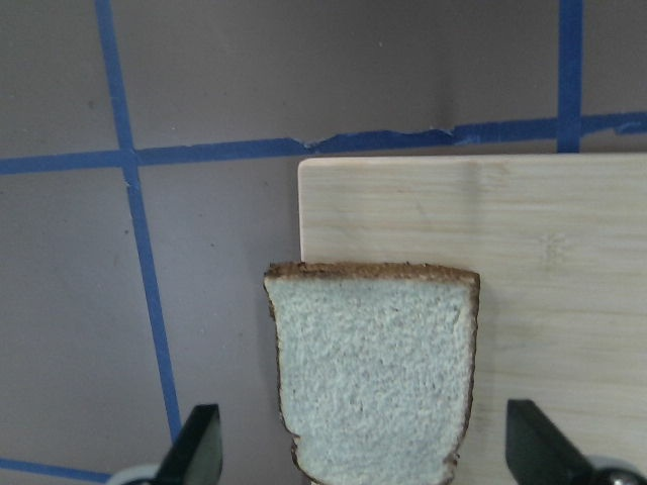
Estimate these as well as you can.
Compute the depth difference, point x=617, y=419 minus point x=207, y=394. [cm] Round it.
-7 cm
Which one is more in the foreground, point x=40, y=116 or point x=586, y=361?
point x=586, y=361
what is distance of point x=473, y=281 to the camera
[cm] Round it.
23 cm
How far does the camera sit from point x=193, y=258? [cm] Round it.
28 cm
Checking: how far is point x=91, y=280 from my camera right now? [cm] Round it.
30 cm
